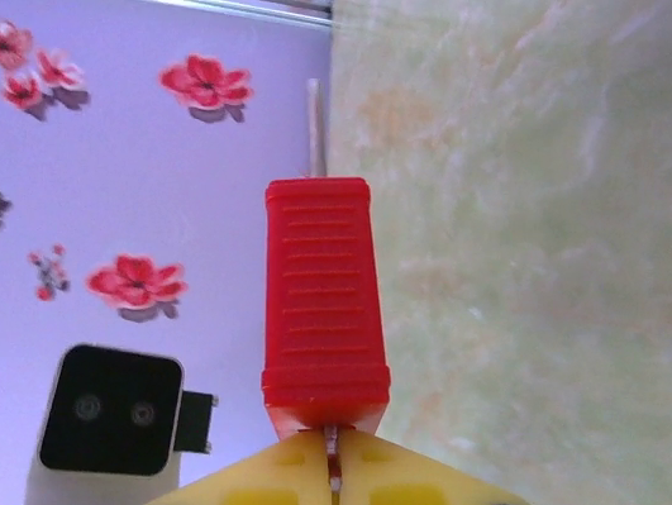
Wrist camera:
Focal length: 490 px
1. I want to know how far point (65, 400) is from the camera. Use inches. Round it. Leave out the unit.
6
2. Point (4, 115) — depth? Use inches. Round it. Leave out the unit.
23
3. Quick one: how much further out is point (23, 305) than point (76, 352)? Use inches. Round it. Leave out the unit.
17
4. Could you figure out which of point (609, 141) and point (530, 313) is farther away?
point (530, 313)
